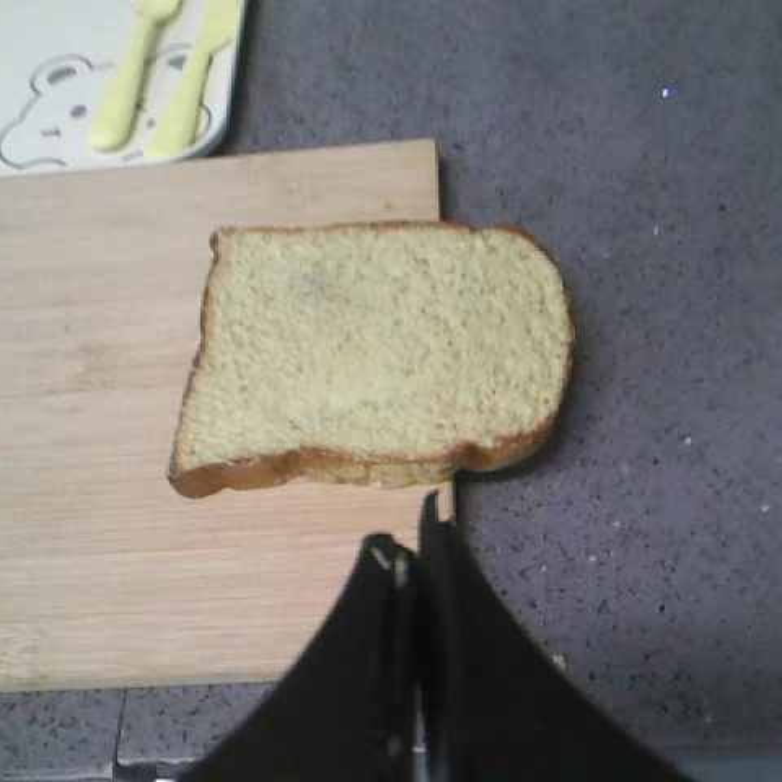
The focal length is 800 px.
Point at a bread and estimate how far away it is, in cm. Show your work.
Pixel: (383, 354)
Opposite edges: (194, 363), (570, 350)
Size in pixels = sqrt((570 - 194)^2 + (363 - 350)^2) = 376 px
Actual size ≈ 13.9 cm
Depth = focal length * actual size / size in pixels = 800 * 13.9 / 376 = 29.6 cm
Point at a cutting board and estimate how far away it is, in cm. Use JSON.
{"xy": [48, 562], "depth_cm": 28.3}
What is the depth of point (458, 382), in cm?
28.2
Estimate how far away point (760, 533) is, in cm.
27.6
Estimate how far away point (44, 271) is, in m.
0.36
